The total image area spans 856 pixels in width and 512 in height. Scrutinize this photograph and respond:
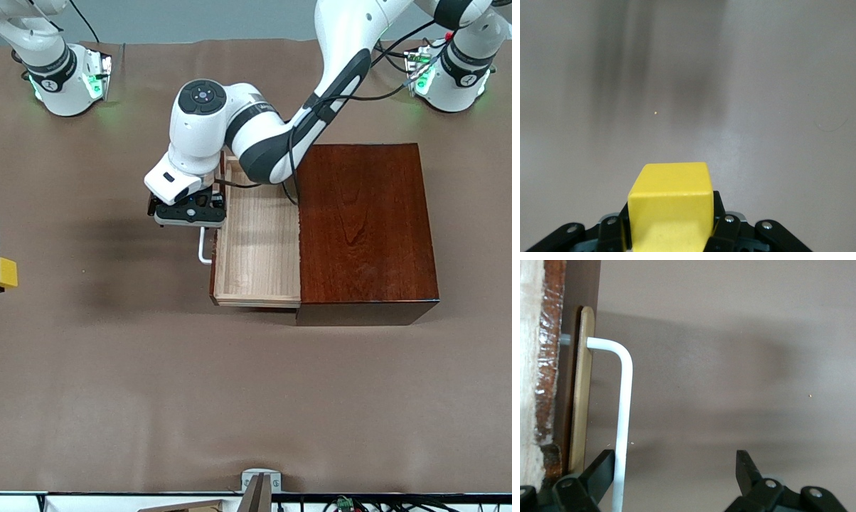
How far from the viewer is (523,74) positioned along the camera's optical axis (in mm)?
399

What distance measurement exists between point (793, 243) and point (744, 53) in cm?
32.6

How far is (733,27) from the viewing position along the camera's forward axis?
355mm

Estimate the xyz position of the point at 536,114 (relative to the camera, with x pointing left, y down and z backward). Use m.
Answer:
(0.308, -0.025, -0.404)

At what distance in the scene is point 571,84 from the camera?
39.1 cm

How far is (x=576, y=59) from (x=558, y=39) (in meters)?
0.054

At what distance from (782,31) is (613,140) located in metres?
0.365

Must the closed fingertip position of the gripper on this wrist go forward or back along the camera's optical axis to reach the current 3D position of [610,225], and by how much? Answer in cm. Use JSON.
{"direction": "back", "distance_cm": 5.5}

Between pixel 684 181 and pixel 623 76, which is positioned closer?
pixel 684 181

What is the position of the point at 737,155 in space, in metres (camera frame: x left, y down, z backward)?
(-0.089, 0.052, -0.372)

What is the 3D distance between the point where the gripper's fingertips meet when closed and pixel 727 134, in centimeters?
22.7

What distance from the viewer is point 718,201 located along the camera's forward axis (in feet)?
0.453

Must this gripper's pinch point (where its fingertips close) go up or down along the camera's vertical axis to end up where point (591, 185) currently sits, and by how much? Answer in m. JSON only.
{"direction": "down", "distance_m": 0.058}

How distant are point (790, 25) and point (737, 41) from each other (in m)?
0.093

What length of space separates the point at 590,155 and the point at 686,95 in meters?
0.224

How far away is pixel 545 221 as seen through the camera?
421 millimetres

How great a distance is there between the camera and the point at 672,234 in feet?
0.395

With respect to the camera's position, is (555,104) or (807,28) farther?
(555,104)

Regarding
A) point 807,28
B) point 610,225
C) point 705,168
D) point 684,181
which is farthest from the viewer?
point 807,28

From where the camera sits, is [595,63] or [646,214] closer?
[646,214]

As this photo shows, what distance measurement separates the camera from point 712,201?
0.119m

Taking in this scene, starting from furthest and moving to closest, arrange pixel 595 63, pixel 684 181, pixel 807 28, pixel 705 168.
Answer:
pixel 595 63 → pixel 807 28 → pixel 705 168 → pixel 684 181

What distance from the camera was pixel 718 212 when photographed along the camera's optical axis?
12.4cm

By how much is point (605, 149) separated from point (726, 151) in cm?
23.1

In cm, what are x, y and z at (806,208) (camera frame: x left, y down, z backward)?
(-21.3, 15.0, -36.9)

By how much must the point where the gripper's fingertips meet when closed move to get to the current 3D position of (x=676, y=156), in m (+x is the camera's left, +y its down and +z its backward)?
(0.013, -0.003, -0.220)

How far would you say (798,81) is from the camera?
1.157ft
